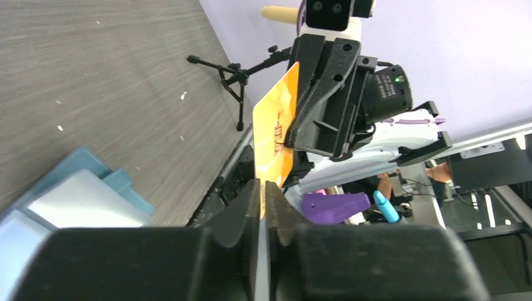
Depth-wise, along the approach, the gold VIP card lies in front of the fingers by 28 mm.
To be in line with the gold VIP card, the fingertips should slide 8 mm to the right.
